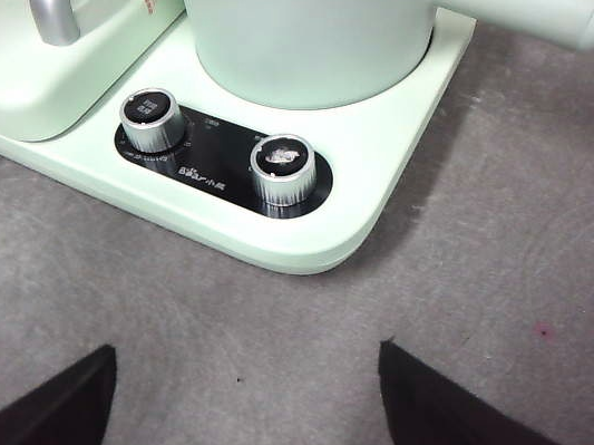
Q1. Lateral shift needed to align the end effector with the knob at pixel (152, 118) (cm)? Reply in plain English.
A1. 5.3 cm left or so.

Q2. Estimate the left/right move needed to align the gripper with the pot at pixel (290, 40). In cm, please. Reply in plain English.
A2. 2.2 cm right, approximately.

Q3. For alignment with the knob at pixel (152, 118), how much vertical motion in the tool frame does the gripper need (cm)? Reply in plain English.
A3. Move 3.3 cm up.

Q4. After a 10 cm push forward along its pointing axis, is the end effector still shy of the knob at pixel (152, 118)?
A4. yes

Q5. The pot: how far above or below the gripper axis, as the wrist camera sees it (cm)? Reply in plain English.
A5. 7.4 cm up in the tool frame.

